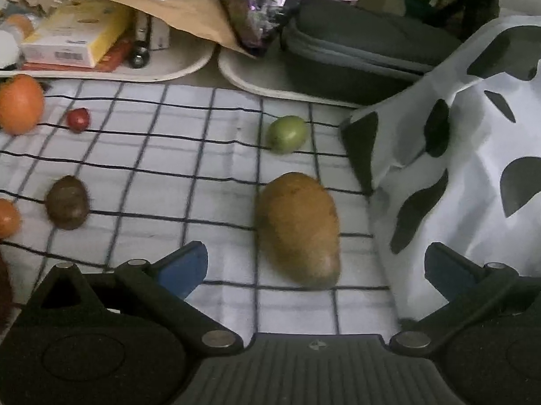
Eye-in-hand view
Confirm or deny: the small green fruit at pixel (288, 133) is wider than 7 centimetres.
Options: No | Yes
No
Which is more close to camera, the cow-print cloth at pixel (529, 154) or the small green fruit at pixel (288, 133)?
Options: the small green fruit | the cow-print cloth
the cow-print cloth
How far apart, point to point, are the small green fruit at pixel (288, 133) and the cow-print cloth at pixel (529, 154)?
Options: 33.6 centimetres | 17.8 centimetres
17.8 centimetres
